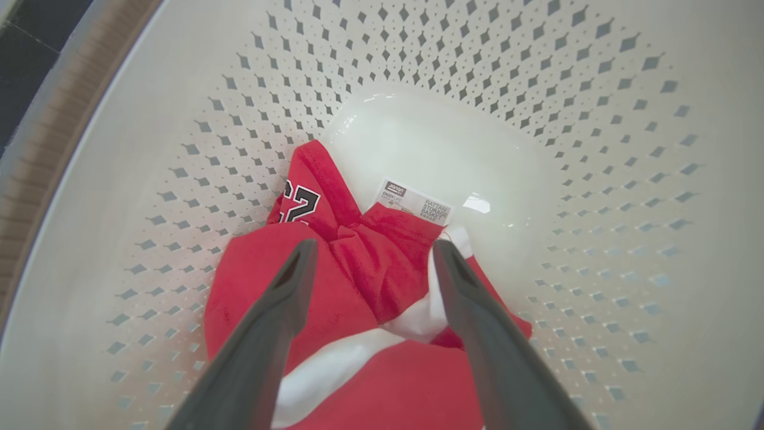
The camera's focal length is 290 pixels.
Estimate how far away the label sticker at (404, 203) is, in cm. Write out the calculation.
Actual size ≈ 6.1 cm
Edges: (377, 192), (448, 221)
Apparent size = √((448 − 377)² + (221 − 192)²) = 77 px
Distance = focal length × actual size ÷ apparent size = 290 × 6.1 ÷ 77 = 23.0 cm
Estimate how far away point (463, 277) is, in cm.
8.2
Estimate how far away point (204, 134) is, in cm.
15.2
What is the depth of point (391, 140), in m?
0.241
